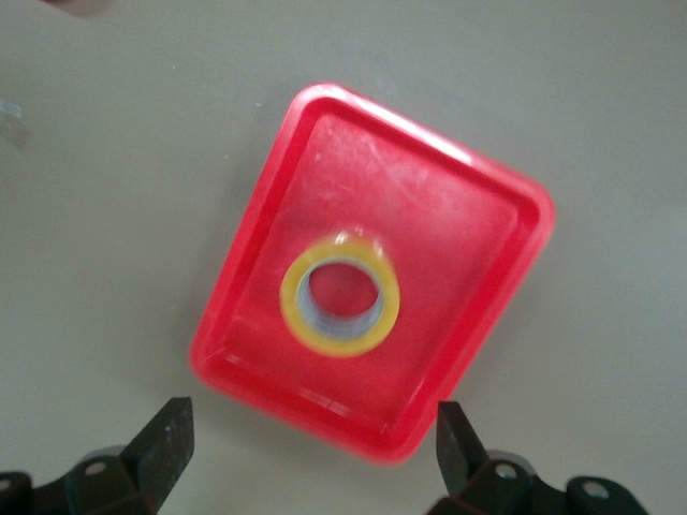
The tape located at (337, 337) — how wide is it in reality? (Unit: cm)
11.5cm.

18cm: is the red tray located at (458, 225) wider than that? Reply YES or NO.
YES.

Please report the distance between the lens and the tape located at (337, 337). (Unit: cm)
40.2cm.

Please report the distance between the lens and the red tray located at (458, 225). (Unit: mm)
409mm.

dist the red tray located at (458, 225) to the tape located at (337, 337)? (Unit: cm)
16.1cm.

